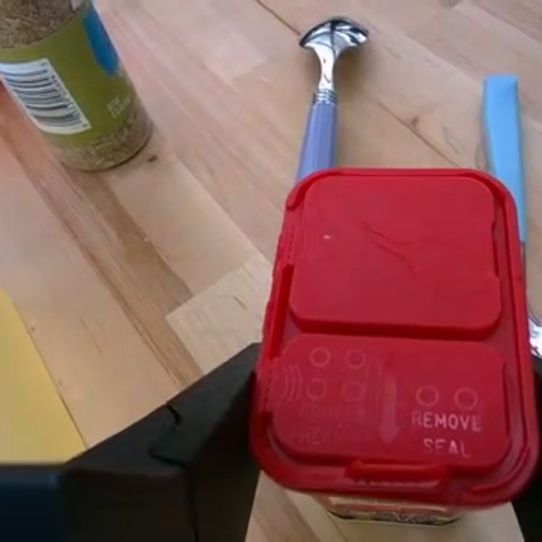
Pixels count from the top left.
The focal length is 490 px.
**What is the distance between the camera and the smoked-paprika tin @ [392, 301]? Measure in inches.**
3.4 in

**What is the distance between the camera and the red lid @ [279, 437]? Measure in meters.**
0.078 m

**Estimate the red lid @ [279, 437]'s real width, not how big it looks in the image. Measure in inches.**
1.8 in

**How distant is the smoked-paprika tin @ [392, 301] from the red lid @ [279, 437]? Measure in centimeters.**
3.0 cm

